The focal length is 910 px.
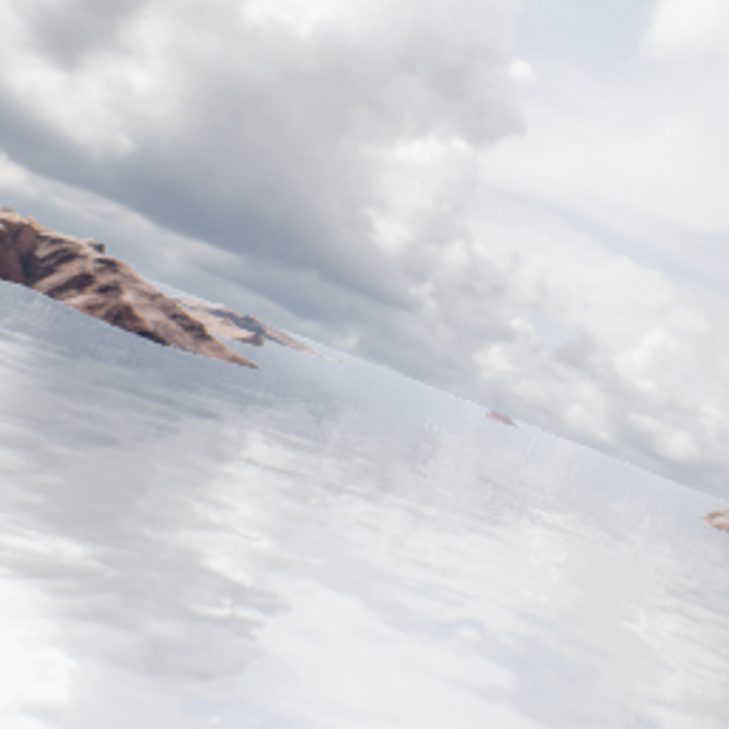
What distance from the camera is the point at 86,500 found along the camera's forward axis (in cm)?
4845

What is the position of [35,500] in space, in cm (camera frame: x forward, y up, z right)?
(4569, -567, -1357)

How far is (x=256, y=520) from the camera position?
56.3 metres

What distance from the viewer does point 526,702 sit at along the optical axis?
40053 mm

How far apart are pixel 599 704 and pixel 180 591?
19.5 m

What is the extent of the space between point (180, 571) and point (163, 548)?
266 cm

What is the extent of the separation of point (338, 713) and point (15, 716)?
1040 cm

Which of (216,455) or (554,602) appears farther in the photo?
(216,455)

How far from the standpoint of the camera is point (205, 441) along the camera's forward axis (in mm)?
76899

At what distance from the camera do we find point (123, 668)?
3127cm

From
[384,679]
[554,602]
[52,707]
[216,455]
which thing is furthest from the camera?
[216,455]

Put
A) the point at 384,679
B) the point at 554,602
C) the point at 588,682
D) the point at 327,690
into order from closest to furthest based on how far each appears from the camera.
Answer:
the point at 327,690 < the point at 384,679 < the point at 588,682 < the point at 554,602

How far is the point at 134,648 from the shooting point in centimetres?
3302

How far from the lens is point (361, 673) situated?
3723 cm

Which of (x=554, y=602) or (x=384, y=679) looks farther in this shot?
(x=554, y=602)

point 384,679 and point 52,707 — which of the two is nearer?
point 52,707

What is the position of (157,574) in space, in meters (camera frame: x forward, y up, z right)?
(41.02, -8.24, -7.58)

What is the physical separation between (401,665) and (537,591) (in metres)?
26.5

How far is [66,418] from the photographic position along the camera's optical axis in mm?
66773

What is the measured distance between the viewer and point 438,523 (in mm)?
76867

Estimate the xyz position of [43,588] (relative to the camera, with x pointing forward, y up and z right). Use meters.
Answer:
(35.57, -7.38, -10.16)

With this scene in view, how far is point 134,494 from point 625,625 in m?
33.1

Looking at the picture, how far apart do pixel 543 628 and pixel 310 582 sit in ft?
50.2
